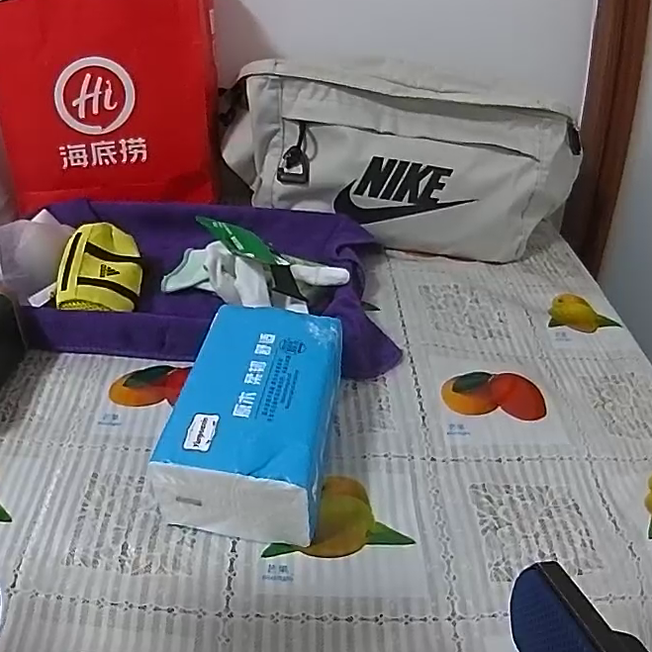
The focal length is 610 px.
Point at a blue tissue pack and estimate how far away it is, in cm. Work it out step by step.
Location: (240, 450)
Edges: (173, 408), (328, 435)
Span in the image = sqrt((328 - 173)**2 + (435 - 408)**2) = 157 px
True span ~ 9.0 cm
Depth = focal length * true span / span in the image = 610 * 9.0 / 157 = 35.0 cm
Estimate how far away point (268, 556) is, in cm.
33.7
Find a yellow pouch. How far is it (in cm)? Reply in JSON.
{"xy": [97, 276], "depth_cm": 49.9}
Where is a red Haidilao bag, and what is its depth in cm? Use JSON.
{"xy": [103, 75], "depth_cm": 54.1}
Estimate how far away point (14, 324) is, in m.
0.454
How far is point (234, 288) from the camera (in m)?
0.476
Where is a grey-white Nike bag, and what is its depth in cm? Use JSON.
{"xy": [443, 164], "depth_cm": 54.6}
